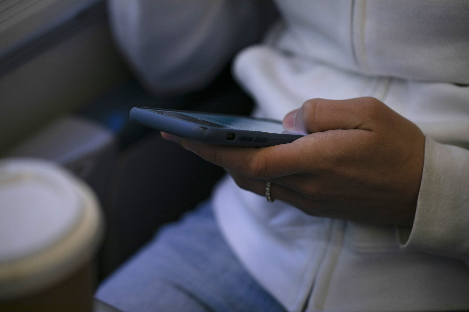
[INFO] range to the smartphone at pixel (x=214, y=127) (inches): 9.9
